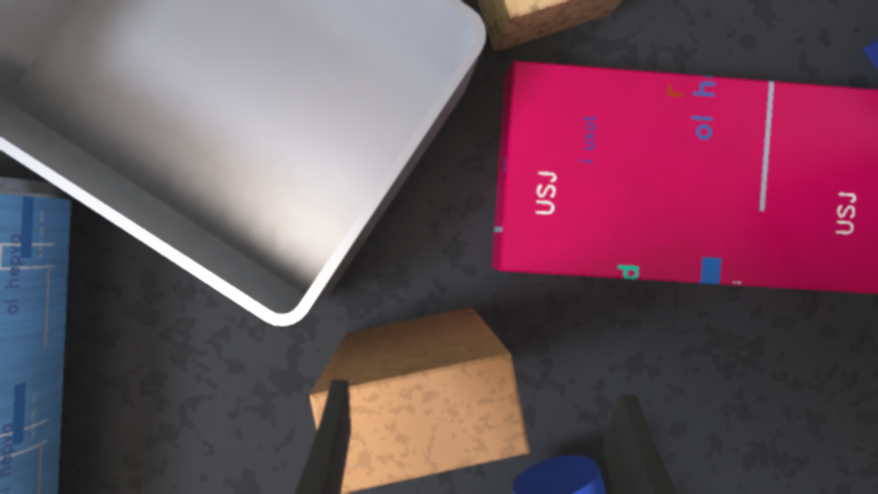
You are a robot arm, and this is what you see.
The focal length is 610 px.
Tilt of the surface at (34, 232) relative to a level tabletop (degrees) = 75
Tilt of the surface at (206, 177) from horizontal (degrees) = 0
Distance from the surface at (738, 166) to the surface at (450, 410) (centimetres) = 14.3
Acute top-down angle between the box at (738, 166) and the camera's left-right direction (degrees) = 4
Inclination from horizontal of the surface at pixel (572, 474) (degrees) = 90
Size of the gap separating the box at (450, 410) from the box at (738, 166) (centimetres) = 1.7
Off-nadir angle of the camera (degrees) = 3
